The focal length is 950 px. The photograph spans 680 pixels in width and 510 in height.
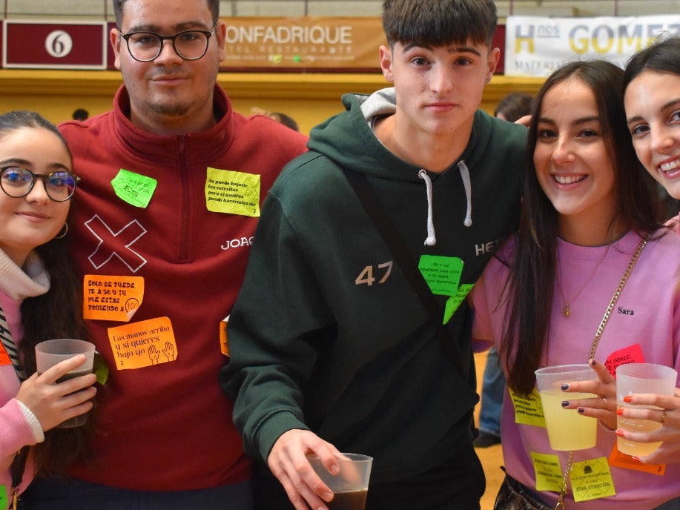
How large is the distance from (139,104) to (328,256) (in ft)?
1.96

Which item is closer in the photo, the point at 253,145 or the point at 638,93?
the point at 638,93

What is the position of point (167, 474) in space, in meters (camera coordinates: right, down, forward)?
(-0.39, 0.50, 2.18)

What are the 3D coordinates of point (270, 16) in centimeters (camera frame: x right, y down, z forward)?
(-97, -331, 1319)

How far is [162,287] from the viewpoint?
222 centimetres

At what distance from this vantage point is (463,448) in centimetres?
234

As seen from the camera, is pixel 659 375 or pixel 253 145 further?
pixel 253 145

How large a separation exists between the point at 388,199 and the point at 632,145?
1.90 ft

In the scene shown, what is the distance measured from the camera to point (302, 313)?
211 cm

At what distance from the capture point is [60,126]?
2472 millimetres

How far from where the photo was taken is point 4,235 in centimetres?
206

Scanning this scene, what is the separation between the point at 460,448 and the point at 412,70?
93 centimetres

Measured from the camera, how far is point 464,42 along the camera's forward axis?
6.92ft

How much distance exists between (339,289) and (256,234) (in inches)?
9.7

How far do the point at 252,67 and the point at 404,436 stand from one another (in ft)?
37.1

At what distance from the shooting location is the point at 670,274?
213 cm

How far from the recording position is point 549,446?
2.21 meters

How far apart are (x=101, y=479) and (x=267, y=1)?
40.6 feet

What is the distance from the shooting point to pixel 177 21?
220 cm

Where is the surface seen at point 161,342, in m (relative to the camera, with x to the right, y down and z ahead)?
(-0.41, 0.20, 2.19)
